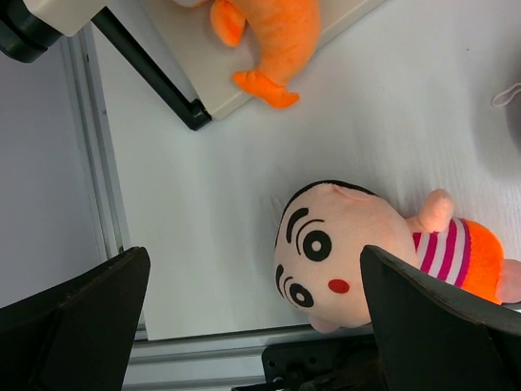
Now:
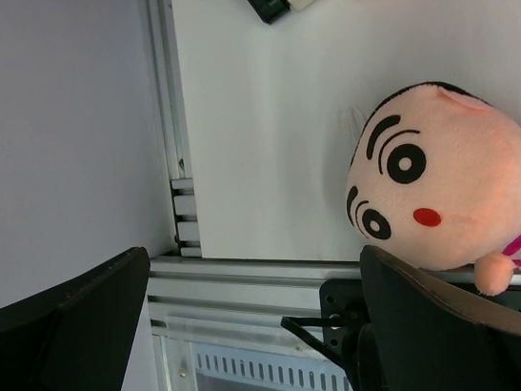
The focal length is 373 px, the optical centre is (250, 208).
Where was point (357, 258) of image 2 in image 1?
[291, 323]
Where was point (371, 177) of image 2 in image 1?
[293, 257]
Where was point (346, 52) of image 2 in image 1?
[261, 152]
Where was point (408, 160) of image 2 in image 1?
[318, 243]
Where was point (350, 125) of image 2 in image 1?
[272, 209]
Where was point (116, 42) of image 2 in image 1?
[53, 144]
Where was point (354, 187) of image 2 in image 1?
[280, 265]
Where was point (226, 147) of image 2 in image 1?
[164, 234]
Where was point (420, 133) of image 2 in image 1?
[324, 221]
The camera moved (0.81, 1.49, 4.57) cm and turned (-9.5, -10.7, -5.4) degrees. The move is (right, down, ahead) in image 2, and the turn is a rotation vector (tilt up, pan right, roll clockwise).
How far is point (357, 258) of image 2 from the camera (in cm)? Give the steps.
In image 1: (291, 323)
Lens distortion: small
Corrected for the turn = (291, 323) rotated by (9.5, 10.7, 5.4) degrees = (353, 267)
Disparity in y = 267 − 258 = 9 px, too small to triangulate
Depth ≈ 32.2 cm
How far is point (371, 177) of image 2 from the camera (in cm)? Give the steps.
In image 1: (293, 257)
Lens distortion: small
Corrected for the turn = (293, 257) rotated by (9.5, 10.7, 5.4) degrees = (363, 203)
Disparity in y = 203 − 177 = 26 px
Pixels from centre = 203 − 208 = -5 px
Depth = (focal length × move down − pixels from centre × move ahead) / disparity = (373 × 1.49 − (-5) × 4.57) / 26 = (555.77 − (-22.85)) / 26 = 578.62 / 26 = 22.3 cm
